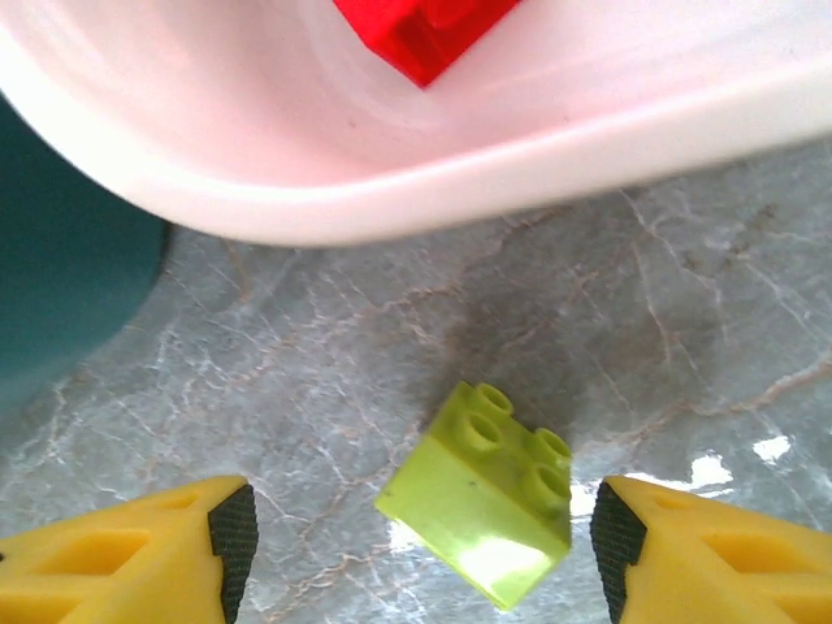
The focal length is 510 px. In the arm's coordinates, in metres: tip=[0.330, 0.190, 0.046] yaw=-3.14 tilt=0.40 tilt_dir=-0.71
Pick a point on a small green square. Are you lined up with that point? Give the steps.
Small green square: pixel (482, 494)
Spot straight below the gripper: (423, 498)
Offset right in the image ~ 0.011 m
Offset up in the image ~ 0.003 m
Image right, in the arm's axes = (cos(yaw), sin(yaw)) = (cos(-3.14), sin(-3.14)) = (-1.000, -0.002)
Image up, in the arm's axes = (-sin(yaw), cos(yaw)) = (0.002, -1.000)
Move = offset right * image right + offset up * image up = 0.011 * (-1.000, -0.002) + 0.003 * (0.002, -1.000) = (-0.011, -0.003) m
Goal = tip + move = (0.330, 0.190) + (-0.011, -0.003) = (0.319, 0.187) m
Distance to move = sqrt((-0.011)**2 + (-0.003)**2) = 0.011 m
Lined up (within 0.02 m)? 0.011 < 0.02, so yes
